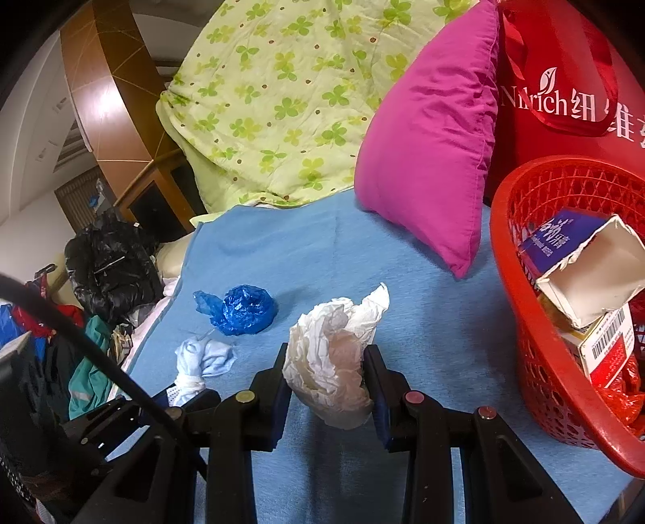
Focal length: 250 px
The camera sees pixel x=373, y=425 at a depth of 7 in.
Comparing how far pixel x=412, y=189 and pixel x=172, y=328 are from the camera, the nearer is pixel x=412, y=189.
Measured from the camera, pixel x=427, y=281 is 11 in away.
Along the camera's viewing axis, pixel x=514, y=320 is 8 in out.
